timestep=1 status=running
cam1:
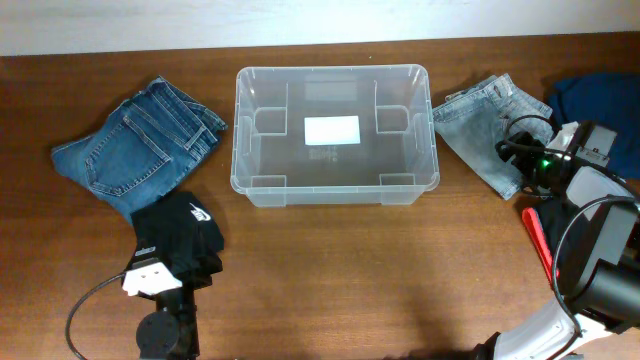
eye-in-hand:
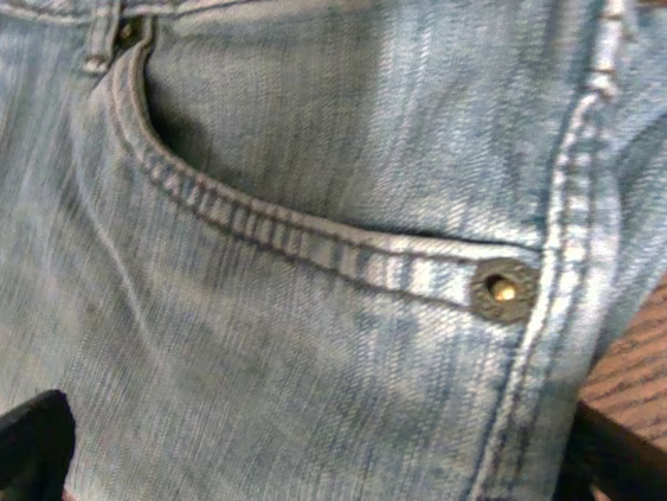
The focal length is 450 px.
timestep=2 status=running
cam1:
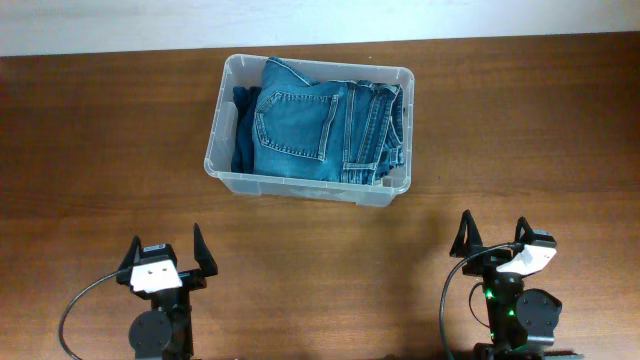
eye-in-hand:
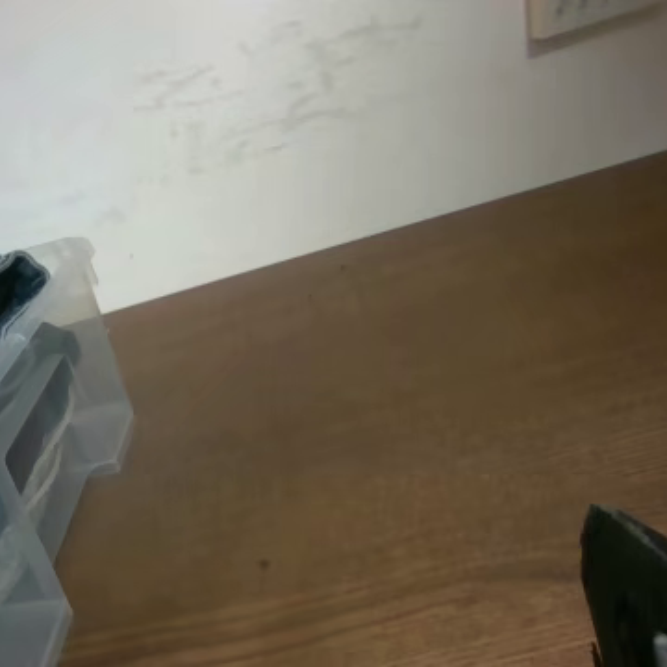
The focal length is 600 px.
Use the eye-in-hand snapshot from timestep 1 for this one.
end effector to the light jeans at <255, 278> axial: 1.7 cm
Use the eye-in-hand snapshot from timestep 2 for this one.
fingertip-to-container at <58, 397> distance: 29.0 cm
